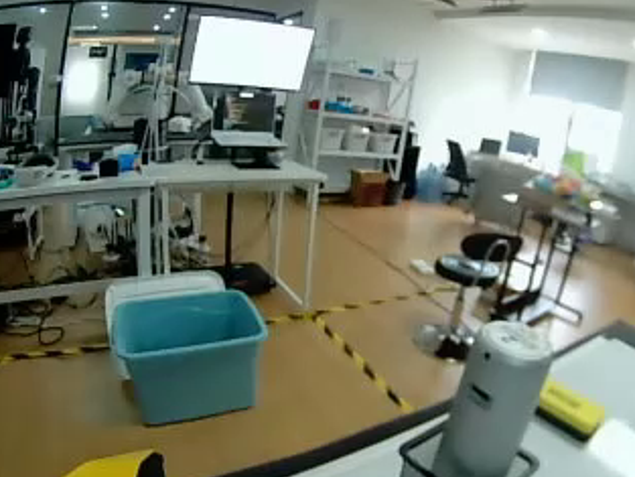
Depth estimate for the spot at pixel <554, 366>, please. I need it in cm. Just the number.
53.7
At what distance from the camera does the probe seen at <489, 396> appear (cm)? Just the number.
21.2
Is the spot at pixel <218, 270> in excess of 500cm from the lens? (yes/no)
no
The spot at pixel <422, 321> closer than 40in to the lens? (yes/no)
no
